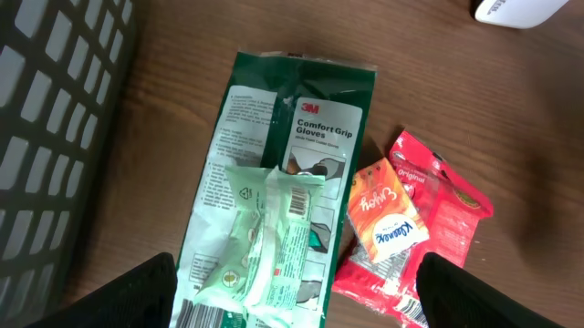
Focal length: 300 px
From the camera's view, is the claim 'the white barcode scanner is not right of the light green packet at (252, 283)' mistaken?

yes

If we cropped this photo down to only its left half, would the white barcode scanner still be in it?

no

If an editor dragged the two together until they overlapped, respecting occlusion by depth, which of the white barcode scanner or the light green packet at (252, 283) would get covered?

the white barcode scanner

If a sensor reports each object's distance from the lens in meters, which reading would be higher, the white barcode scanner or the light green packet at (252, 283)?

the white barcode scanner

